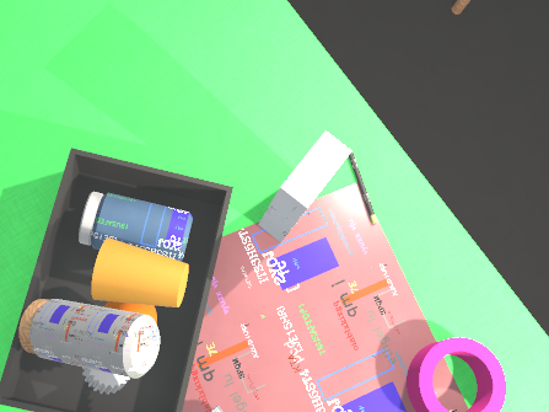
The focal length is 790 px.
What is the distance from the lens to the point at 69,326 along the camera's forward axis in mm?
829

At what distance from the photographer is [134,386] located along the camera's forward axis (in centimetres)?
94.8

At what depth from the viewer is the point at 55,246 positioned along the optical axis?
96.4 centimetres

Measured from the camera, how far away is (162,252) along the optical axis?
36.85 inches

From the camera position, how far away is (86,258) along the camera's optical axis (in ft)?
3.21

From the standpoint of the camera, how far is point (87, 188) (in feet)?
3.28

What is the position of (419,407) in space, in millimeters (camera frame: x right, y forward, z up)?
(176, 978, -245)

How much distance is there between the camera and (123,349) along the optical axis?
79.8 centimetres

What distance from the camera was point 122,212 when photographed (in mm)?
930

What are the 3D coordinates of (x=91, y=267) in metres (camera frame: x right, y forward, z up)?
(-0.227, 0.976, -0.076)

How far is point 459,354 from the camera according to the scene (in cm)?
100.8
